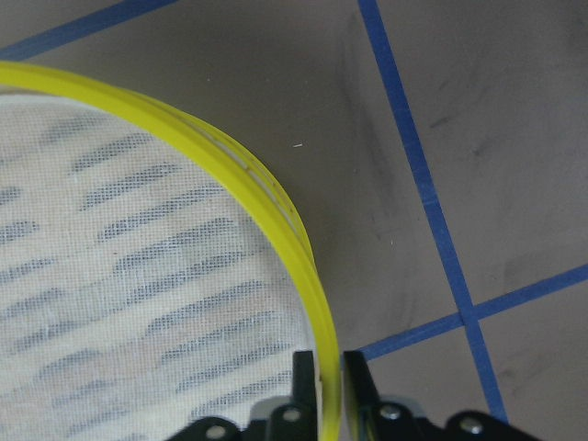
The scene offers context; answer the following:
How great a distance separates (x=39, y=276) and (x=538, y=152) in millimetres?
272

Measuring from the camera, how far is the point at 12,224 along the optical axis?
0.601ft

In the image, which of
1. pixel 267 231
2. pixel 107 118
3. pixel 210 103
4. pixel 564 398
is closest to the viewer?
pixel 267 231

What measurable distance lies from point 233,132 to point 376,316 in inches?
5.54

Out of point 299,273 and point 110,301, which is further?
point 110,301

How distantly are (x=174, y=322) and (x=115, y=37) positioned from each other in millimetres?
159

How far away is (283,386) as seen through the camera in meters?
0.20

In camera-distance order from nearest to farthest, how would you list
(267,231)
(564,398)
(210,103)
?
(267,231) < (210,103) < (564,398)

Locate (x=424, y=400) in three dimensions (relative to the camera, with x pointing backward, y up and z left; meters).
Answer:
(-0.273, -0.117, -0.080)

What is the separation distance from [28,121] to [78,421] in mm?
137

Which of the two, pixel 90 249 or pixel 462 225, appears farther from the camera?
pixel 462 225

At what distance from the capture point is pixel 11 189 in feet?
0.62

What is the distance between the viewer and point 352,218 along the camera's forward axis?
0.25 meters

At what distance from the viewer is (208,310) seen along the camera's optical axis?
7.83 inches

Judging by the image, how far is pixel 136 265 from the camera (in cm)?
18.9

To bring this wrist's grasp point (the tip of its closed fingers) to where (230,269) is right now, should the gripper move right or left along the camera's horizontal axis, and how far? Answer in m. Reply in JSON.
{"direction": "left", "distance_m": 0.043}

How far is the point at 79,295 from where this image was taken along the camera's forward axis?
18.3cm

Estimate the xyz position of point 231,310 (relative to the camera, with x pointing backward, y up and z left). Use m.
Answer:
(-0.201, -0.044, 0.032)

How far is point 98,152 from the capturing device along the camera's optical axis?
0.606ft

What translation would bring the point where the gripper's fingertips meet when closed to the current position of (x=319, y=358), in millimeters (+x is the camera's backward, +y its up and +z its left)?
(11, 11, 4)

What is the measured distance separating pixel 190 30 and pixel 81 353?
17.4cm

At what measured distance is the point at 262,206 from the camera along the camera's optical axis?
0.14 metres

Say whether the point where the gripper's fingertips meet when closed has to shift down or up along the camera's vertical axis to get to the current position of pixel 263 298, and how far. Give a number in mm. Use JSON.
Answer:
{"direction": "up", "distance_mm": 23}

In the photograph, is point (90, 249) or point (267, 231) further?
point (90, 249)

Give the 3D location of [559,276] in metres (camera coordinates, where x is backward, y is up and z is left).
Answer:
(-0.265, -0.037, -0.163)

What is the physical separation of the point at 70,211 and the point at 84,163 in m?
0.02

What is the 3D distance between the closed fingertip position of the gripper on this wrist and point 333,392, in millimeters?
13
